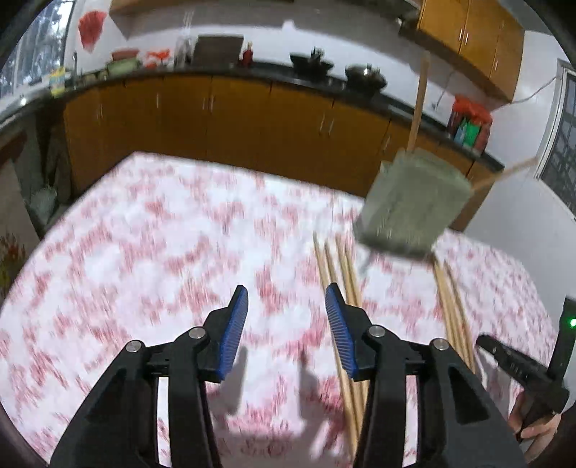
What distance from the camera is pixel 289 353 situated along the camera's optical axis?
17.7cm

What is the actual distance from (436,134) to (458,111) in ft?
2.28

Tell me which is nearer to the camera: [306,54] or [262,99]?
[262,99]

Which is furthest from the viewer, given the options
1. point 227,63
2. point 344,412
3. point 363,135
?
point 227,63

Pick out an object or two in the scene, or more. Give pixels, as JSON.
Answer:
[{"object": "red bag", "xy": [470, 115]}, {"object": "dark counter", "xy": [251, 70]}]

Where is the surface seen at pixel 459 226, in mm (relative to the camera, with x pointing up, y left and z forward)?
(69, -1596, 1600)

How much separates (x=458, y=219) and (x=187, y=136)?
231.5 centimetres

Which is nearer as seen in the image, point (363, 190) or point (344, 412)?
point (344, 412)

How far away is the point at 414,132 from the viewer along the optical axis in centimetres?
18.1

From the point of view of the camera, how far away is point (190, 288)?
199 millimetres

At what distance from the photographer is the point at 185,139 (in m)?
1.35

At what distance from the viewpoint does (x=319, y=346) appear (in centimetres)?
18.6

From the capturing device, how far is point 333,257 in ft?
0.91

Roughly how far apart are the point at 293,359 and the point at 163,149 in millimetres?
1718

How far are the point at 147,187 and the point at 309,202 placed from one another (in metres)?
0.26

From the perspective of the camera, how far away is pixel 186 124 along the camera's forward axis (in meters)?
1.27

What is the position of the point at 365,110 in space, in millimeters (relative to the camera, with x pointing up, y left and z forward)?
(750, -478, 1147)

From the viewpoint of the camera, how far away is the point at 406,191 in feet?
0.78
